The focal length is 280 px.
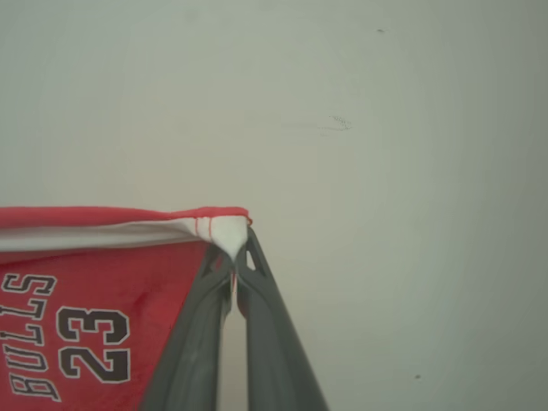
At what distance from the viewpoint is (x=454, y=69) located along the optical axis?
391mm

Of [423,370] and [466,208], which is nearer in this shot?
[423,370]

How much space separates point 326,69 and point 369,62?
5.5 cm

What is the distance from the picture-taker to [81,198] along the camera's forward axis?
0.343 m

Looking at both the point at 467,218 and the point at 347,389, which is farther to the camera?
the point at 467,218

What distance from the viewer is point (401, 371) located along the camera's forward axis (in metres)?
0.354

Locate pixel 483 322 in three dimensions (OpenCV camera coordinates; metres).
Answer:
(0.264, 0.148, 0.359)

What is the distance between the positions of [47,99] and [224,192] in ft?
0.974

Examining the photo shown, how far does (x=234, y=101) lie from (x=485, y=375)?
487 millimetres

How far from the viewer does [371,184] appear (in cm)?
39.2

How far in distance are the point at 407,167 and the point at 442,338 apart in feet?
0.739

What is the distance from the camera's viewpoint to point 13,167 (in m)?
0.369

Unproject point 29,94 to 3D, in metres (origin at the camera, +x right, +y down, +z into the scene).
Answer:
(-0.355, -0.164, 0.371)

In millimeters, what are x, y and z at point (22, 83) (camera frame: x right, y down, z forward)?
(-365, -180, 370)

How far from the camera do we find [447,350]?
1.172 feet

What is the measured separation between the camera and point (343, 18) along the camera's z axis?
0.386 m

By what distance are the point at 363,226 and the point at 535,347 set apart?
27.3cm

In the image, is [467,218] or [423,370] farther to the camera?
[467,218]

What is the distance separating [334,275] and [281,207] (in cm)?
10.9

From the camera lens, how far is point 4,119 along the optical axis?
36.9 centimetres

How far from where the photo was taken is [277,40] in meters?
0.386
